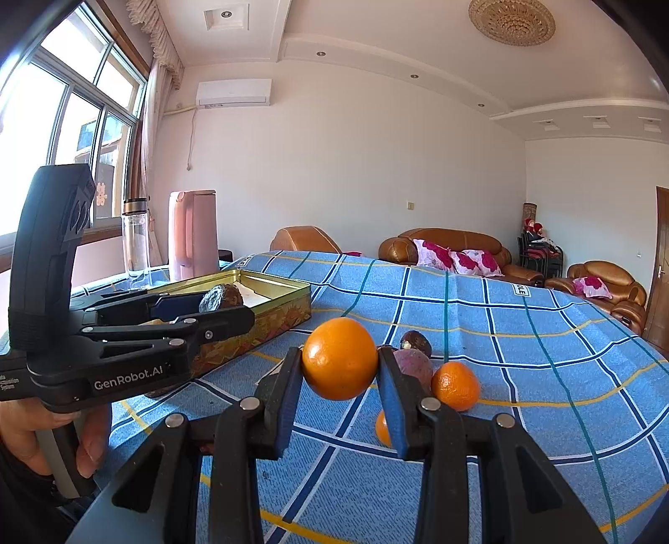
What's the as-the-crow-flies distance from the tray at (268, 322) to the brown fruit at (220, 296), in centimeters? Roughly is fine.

16

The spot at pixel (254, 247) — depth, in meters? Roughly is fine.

2.57

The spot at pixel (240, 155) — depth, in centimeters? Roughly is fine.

225

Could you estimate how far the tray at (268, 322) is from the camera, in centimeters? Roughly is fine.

32

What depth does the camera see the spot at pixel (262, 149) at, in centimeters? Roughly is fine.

229

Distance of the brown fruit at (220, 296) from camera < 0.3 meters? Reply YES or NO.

YES

